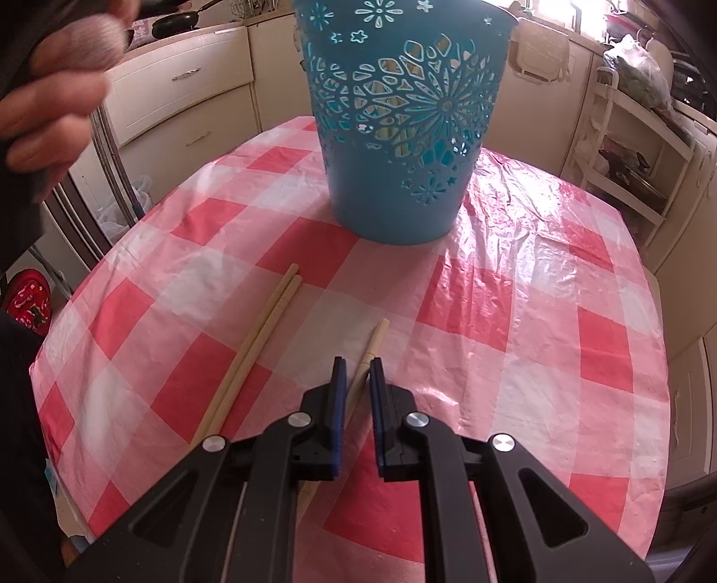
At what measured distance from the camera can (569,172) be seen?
66.9 centimetres

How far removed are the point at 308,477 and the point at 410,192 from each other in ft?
0.47

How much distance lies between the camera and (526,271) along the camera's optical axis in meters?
0.17

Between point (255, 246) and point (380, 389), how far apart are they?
14.0cm

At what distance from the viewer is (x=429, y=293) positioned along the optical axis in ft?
0.52

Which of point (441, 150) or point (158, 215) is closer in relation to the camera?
point (441, 150)

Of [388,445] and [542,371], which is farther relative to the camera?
[542,371]

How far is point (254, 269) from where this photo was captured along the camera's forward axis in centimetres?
17.1

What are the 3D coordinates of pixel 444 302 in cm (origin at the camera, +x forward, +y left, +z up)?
(15.2, -4.9, -0.2)

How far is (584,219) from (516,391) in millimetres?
221

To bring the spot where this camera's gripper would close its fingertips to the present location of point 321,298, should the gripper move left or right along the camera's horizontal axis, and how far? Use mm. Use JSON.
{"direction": "left", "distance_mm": 22}

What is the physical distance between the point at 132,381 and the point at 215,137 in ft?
4.41

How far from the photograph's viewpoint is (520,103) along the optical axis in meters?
0.65

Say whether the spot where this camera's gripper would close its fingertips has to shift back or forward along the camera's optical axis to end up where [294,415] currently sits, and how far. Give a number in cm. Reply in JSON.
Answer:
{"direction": "back", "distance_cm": 5.0}

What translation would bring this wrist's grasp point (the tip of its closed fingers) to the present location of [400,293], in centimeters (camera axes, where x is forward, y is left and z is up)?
(2.8, -2.3, 4.0)

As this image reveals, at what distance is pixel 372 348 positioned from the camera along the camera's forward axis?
0.14m

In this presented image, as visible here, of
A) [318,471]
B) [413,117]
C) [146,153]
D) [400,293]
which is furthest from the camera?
[146,153]

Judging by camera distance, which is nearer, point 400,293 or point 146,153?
point 400,293

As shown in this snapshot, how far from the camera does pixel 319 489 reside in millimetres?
95

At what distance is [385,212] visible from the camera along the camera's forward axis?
0.527 ft

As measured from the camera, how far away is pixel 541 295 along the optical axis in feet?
0.50

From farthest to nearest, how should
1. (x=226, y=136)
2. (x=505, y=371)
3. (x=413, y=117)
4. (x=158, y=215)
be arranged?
1. (x=226, y=136)
2. (x=158, y=215)
3. (x=505, y=371)
4. (x=413, y=117)

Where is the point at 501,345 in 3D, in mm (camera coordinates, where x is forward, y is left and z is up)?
(134, -78, -24)

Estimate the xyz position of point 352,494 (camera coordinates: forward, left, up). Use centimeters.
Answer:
(9.4, 0.2, -8.1)

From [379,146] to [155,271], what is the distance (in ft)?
0.60

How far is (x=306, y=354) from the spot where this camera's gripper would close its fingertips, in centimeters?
3.0

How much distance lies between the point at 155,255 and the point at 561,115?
1.13m
